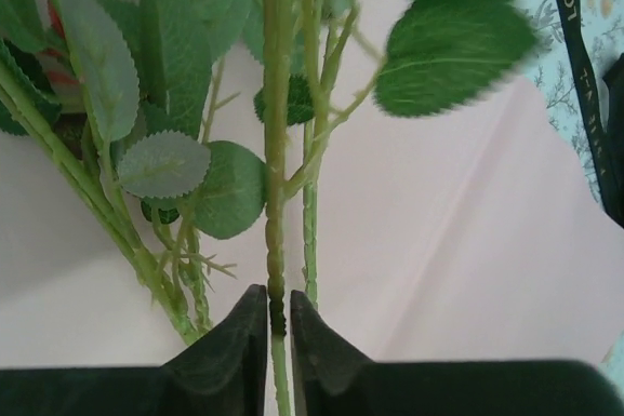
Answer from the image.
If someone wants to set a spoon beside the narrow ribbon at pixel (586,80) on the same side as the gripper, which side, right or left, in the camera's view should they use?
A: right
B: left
B
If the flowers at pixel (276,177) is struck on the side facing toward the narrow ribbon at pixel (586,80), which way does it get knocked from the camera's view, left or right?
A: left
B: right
A
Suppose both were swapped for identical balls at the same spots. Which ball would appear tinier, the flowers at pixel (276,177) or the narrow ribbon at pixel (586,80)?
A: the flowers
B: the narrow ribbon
B
